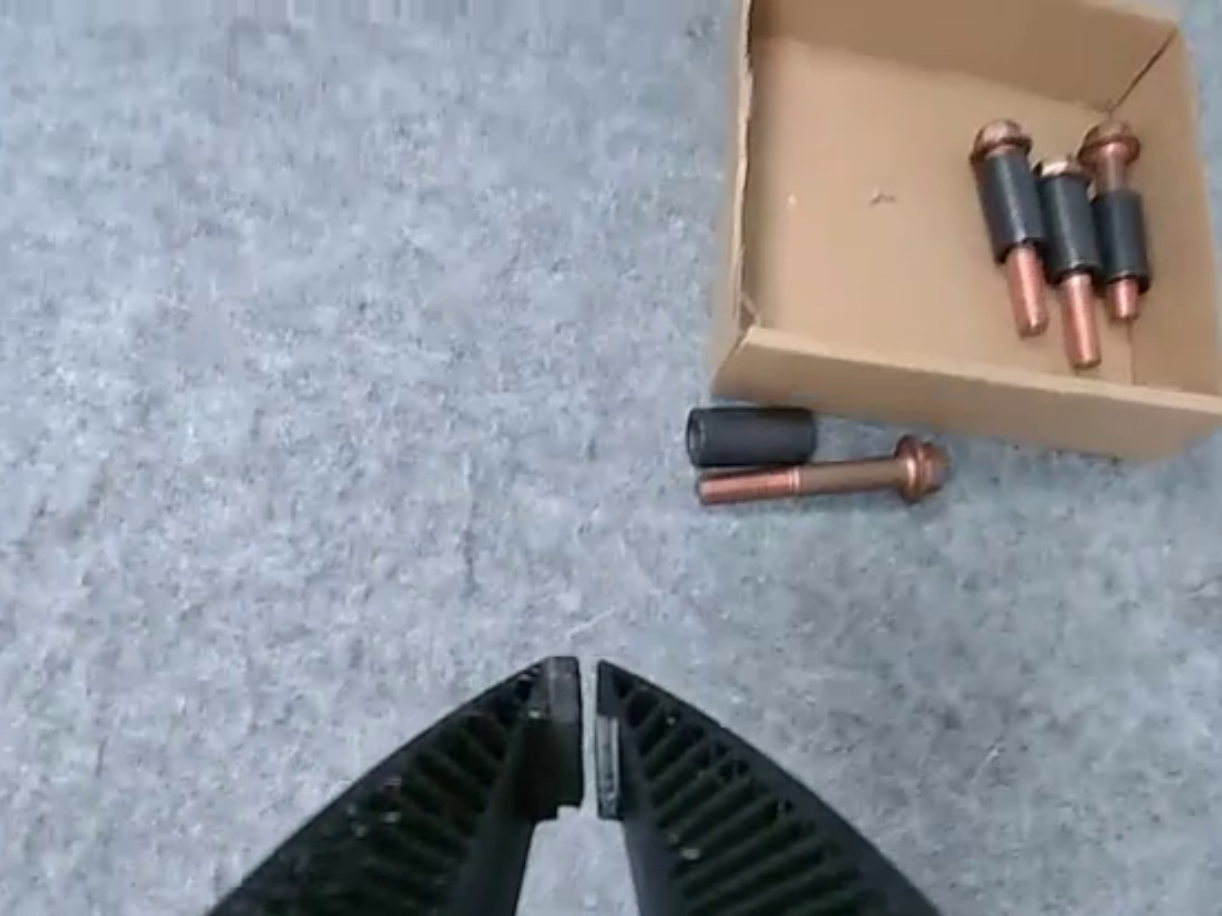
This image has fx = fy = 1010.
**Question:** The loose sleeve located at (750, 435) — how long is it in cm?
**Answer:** 3.9

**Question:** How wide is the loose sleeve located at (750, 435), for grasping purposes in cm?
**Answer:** 1.8

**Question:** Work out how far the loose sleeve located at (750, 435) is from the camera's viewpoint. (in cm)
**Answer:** 29.6

